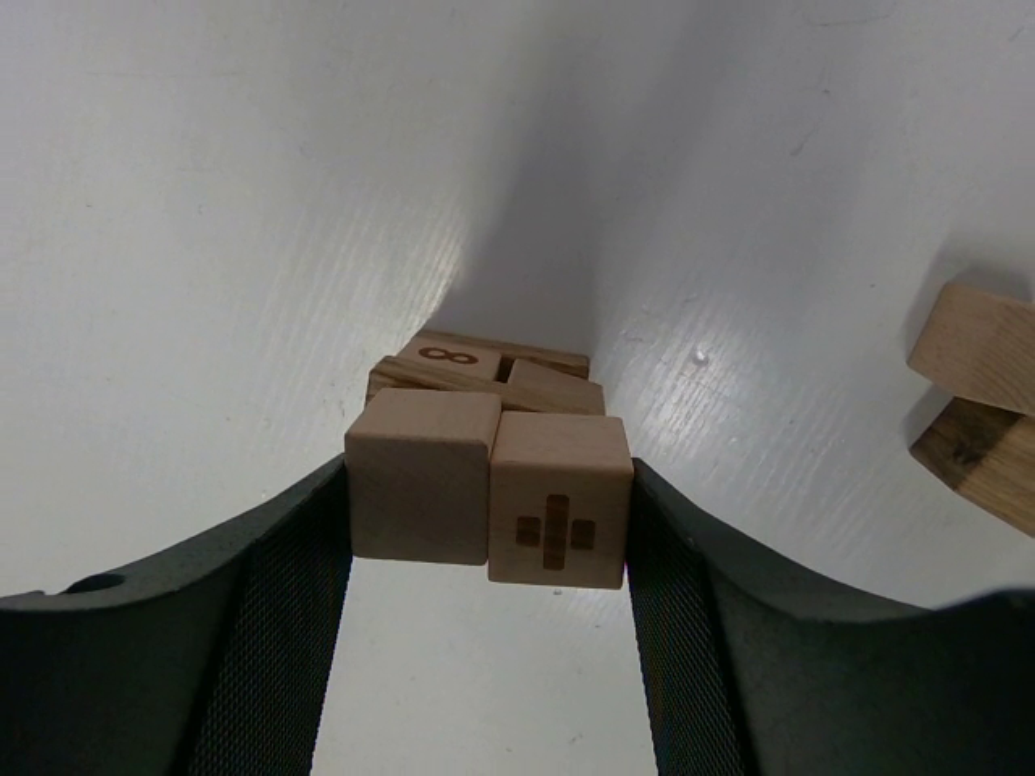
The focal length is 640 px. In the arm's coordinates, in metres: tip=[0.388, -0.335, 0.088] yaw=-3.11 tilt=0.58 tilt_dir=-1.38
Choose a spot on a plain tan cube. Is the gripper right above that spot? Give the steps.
Plain tan cube: pixel (418, 445)
Where the gripper would land: (490, 467)
Gap right in the picture ≈ -0.013 m
Gap up in the picture ≈ 0.012 m
Picture right, in the arm's axes = (cos(yaw), sin(yaw)) = (cos(-3.11), sin(-3.11)) = (-1.000, -0.032)
Picture up, in the arm's axes = (-sin(yaw), cos(yaw)) = (0.032, -1.000)
Move = gap right × picture right + gap up × picture up = -0.013 × (-1.000, -0.032) + 0.012 × (0.032, -1.000) = (0.013, -0.012) m
Target = tip + move = (0.388, -0.335) + (0.013, -0.012) = (0.401, -0.347) m
Length of the move = √(0.013² + (-0.012)²) = 0.018 m
Lined up (within 0.02 m)? 0.018 < 0.02, so yes
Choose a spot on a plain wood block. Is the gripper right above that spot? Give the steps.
Plain wood block: pixel (975, 346)
Where the gripper would land: (490, 467)
Gap right in the picture ≈ 0.133 m
Gap up in the picture ≈ 0.022 m
Picture right, in the arm's axes = (cos(yaw), sin(yaw)) = (cos(-3.11), sin(-3.11)) = (-1.000, -0.032)
Picture up, in the arm's axes = (-sin(yaw), cos(yaw)) = (0.032, -1.000)
Move = gap right × picture right + gap up × picture up = 0.133 × (-1.000, -0.032) + 0.022 × (0.032, -1.000) = (-0.132, -0.026) m
Target = tip + move = (0.388, -0.335) + (-0.132, -0.026) = (0.256, -0.361) m
Length of the move = √((-0.132)² + (-0.026)²) = 0.135 m
Lined up (within 0.02 m)? 0.135 ≥ 0.02, so no
